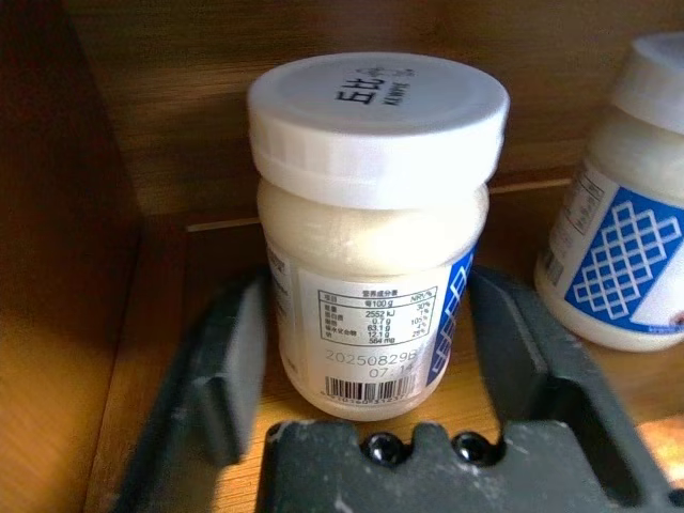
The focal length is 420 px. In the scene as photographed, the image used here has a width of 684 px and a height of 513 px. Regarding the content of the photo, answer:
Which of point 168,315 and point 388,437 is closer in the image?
point 388,437

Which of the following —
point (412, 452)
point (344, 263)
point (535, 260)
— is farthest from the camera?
point (535, 260)

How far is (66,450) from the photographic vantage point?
0.347 feet

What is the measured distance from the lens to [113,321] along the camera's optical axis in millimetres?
148

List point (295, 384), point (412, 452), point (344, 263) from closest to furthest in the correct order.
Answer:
1. point (412, 452)
2. point (344, 263)
3. point (295, 384)

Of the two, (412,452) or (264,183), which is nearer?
(412,452)

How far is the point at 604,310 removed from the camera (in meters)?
0.140

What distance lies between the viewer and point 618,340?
14.3cm

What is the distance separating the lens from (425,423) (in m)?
0.064

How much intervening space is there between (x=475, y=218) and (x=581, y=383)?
1.42 inches

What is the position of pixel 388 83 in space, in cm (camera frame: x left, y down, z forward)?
(-1.0, -3.7, 8.8)

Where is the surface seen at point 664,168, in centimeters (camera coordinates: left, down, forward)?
(-8.5, -2.4, 11.0)

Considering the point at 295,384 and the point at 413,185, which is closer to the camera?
the point at 413,185

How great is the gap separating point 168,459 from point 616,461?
6.7cm

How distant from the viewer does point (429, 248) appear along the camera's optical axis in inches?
3.23

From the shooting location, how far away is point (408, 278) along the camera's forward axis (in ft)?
0.282

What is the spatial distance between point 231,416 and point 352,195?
0.045 m

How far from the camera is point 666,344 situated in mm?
144

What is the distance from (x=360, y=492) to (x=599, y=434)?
39mm

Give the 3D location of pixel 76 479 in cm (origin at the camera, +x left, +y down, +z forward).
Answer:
(7.0, 5.8, 10.9)

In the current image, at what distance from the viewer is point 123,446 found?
12.2 centimetres

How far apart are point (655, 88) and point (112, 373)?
0.180m

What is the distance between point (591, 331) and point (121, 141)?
0.198m
